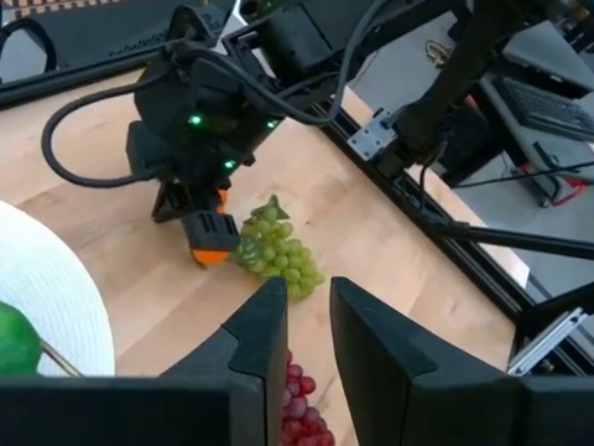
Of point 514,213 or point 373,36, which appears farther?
point 514,213

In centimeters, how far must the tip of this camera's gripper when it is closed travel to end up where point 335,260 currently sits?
47.9

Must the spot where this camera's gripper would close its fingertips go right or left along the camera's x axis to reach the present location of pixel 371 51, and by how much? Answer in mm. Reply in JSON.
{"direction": "right", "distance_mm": 59}

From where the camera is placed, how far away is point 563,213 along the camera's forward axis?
3.24m

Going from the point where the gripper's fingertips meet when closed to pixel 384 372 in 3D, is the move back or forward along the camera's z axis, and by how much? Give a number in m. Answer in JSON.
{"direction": "back", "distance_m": 0.042}

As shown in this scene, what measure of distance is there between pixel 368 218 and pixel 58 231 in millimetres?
454

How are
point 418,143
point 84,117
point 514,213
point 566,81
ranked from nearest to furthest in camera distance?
point 84,117 < point 418,143 < point 566,81 < point 514,213

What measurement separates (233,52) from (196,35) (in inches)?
15.44

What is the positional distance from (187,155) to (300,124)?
386 mm

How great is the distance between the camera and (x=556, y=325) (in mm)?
658

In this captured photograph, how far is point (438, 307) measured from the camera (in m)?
0.65

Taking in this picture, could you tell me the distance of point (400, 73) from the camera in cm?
311.6

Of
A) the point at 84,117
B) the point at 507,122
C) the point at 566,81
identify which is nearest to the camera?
the point at 84,117

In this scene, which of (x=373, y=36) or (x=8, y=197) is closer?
(x=373, y=36)

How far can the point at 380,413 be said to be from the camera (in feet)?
0.23

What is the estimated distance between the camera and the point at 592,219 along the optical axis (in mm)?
3456

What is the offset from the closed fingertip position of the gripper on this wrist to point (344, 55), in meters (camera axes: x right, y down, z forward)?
(0.035, -0.153, 0.211)

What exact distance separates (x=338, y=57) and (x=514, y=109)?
0.94m

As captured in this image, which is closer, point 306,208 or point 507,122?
point 306,208

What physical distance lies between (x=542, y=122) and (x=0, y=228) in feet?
4.01

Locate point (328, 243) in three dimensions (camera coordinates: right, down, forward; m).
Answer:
(0.045, 0.030, 0.596)

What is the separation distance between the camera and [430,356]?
6.4 cm

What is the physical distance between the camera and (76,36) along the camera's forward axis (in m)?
1.63

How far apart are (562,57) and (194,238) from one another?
147.8cm

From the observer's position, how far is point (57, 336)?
0.35 m

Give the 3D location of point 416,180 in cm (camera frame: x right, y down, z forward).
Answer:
(22.1, -7.9, 76.4)

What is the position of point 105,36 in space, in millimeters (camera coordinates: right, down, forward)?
(-851, -829, 1724)
